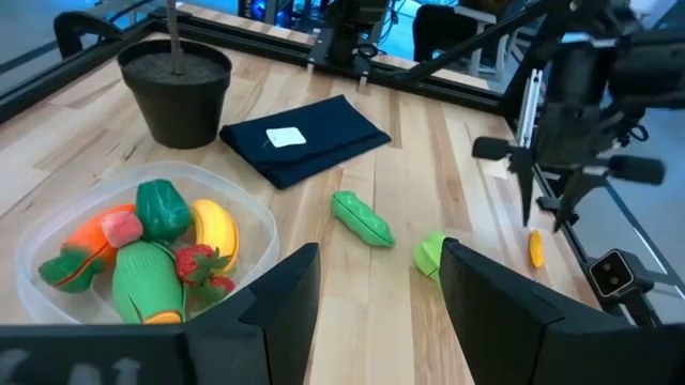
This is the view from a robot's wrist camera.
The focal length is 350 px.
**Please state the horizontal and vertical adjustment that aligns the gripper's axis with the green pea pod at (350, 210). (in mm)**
Left 6 mm / down 93 mm.

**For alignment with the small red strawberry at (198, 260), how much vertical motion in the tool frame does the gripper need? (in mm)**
Down 80 mm.

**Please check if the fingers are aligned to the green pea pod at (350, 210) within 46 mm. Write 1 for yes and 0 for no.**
0

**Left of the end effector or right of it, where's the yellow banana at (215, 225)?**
Left.

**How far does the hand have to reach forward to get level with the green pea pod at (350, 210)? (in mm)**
265 mm.

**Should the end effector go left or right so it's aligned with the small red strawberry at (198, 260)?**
Left.

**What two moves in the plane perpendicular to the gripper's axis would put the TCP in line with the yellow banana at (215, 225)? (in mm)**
Left 130 mm / down 78 mm.

